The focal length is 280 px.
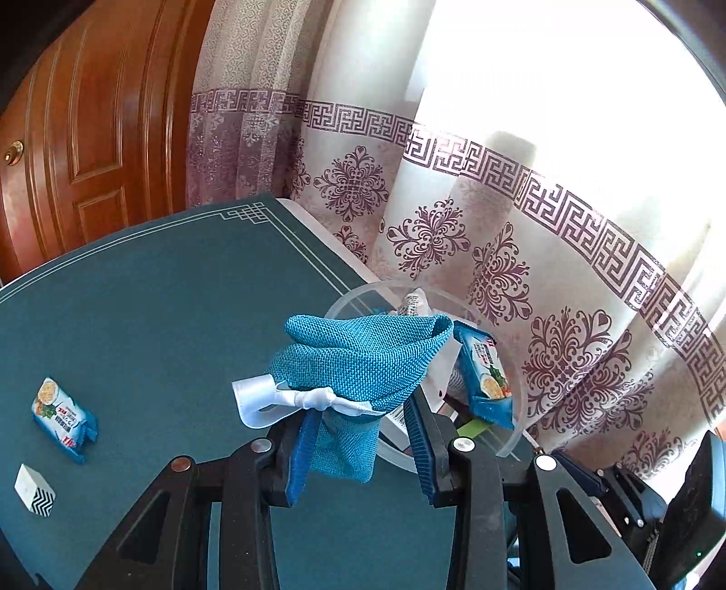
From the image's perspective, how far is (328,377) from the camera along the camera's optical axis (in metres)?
0.10

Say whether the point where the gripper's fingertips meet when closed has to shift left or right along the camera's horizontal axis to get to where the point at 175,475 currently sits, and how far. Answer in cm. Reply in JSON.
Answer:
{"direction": "left", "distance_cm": 5.4}

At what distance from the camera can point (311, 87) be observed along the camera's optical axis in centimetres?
39.3

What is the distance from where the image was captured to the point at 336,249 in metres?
0.41

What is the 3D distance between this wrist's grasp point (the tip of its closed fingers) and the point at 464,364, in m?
0.15

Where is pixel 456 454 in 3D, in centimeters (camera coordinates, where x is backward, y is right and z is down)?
(-7.2, 2.7, 4.0)

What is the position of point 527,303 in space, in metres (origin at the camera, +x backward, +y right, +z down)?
(-0.281, 0.185, -0.018)

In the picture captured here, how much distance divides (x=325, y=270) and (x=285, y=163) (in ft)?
1.01

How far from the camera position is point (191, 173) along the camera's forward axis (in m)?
0.48

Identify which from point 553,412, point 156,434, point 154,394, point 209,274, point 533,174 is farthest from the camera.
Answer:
point 209,274

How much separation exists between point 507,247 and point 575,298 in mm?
98

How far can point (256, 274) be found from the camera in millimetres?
323

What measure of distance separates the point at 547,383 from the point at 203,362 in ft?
1.12

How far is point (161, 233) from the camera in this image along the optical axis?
0.33 m

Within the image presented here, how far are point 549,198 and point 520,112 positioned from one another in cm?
12.7

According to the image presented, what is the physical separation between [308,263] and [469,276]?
0.23 m

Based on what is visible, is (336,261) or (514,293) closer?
(514,293)

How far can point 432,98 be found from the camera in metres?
0.23

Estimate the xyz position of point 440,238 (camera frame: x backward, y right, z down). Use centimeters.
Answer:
(-38.0, 10.9, -11.5)

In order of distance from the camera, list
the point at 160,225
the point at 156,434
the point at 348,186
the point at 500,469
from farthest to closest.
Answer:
the point at 348,186 → the point at 160,225 → the point at 156,434 → the point at 500,469

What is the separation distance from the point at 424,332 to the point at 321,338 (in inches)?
1.57

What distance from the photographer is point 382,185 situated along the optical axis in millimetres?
441

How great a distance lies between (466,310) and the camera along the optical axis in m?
0.33

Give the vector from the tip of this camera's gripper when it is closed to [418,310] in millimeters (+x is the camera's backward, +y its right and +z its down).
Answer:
(-137, 52, -43)

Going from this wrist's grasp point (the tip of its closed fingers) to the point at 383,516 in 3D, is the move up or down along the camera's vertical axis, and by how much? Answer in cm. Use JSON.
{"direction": "down", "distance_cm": 11.8}

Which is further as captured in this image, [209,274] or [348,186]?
[348,186]

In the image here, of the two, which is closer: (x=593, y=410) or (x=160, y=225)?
(x=593, y=410)
